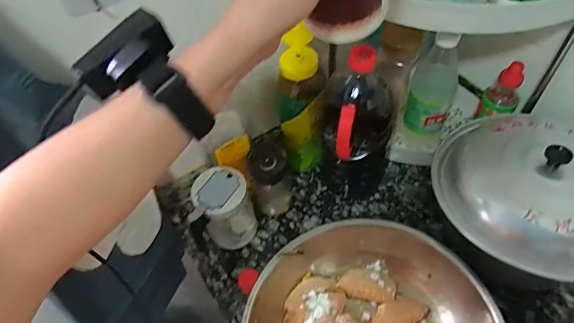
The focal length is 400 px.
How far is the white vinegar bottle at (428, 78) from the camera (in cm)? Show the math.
Edges: (440, 32), (424, 135)
Actual size ≈ 16.3 cm
Size in the image = sqrt((440 - 424)^2 + (135 - 32)^2) = 104 px
Depth = focal length * actual size / size in the image = 400 * 16.3 / 104 = 62.7 cm
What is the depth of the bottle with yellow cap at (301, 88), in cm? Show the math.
Edges: (305, 26), (297, 172)
Actual size ≈ 23.1 cm
Size in the image = sqrt((305 - 297)^2 + (172 - 26)^2) = 146 px
Depth = focal length * actual size / size in the image = 400 * 23.1 / 146 = 63.3 cm
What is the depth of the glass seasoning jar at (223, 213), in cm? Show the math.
Edges: (224, 166), (224, 249)
Actual size ≈ 12.6 cm
Size in the image = 249 - 166 = 83 px
Depth = focal length * actual size / size in the image = 400 * 12.6 / 83 = 60.7 cm
